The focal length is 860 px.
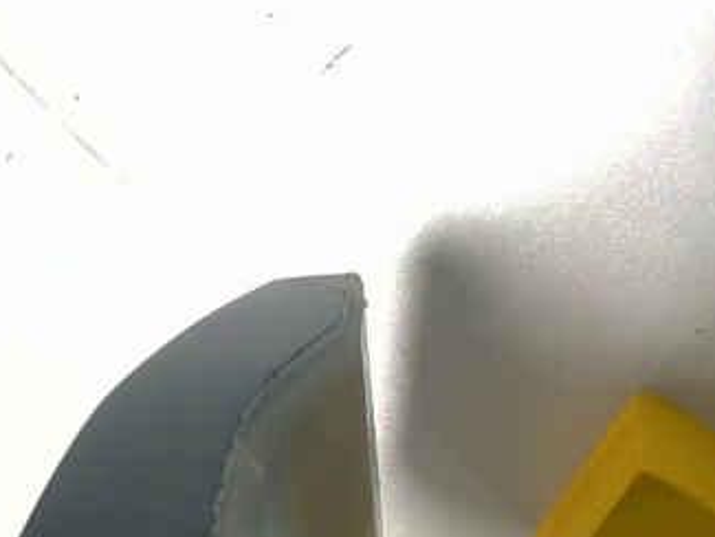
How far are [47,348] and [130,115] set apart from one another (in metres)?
0.060

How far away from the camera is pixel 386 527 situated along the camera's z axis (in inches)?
7.38

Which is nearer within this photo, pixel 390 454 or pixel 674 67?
pixel 674 67

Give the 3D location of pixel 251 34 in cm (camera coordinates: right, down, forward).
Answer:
(-2.1, -4.5, 17.3)

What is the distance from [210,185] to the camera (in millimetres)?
182

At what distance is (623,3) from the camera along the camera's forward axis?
15.3cm

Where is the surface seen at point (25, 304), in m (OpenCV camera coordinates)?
(-0.078, 0.009, 0.202)

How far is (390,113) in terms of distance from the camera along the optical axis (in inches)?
6.63

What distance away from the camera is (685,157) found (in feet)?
0.510

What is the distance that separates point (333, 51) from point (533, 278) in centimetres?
5.8

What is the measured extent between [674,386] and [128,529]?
12.0 centimetres

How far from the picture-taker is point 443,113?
0.166m

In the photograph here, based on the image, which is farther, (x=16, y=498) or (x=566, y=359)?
(x=16, y=498)

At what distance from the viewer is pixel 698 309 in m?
0.160

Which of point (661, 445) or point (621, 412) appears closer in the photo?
point (661, 445)

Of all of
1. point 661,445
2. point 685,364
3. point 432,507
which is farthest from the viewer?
point 432,507

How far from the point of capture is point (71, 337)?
200 millimetres

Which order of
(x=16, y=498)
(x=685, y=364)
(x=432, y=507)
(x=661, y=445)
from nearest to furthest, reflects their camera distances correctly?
(x=661, y=445) → (x=685, y=364) → (x=432, y=507) → (x=16, y=498)

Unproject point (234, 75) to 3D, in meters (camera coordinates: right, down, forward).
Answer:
(-0.024, -0.038, 0.176)

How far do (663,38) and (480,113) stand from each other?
34mm

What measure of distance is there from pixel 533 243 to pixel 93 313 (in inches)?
3.95

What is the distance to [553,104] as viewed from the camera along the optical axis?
160 mm

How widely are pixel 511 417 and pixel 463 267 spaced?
33mm
